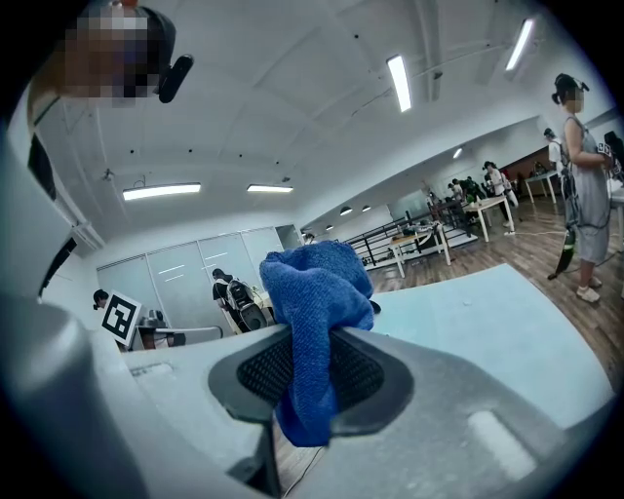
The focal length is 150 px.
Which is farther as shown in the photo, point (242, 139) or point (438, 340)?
point (242, 139)

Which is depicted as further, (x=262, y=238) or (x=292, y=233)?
(x=292, y=233)

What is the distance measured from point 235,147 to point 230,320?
3554 mm

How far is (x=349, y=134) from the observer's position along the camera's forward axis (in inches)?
120.20

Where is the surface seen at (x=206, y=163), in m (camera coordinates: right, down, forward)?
(-2.166, -1.779, 2.329)

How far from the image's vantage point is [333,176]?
4.04m

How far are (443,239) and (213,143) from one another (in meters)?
4.45

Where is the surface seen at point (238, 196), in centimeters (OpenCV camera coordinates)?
(-206.0, -150.6, 365.6)

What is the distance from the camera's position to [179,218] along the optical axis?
255.2cm

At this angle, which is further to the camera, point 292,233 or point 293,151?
point 292,233

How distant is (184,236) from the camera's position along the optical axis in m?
2.56

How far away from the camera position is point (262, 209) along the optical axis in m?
4.19

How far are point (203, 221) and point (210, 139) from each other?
178.2 cm

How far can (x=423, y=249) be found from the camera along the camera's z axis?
347.1 cm

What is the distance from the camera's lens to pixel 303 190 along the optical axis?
476.1 centimetres

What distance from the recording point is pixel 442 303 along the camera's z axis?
1.675 feet

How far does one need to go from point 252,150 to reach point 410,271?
165.41 inches

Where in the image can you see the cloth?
[312,292]
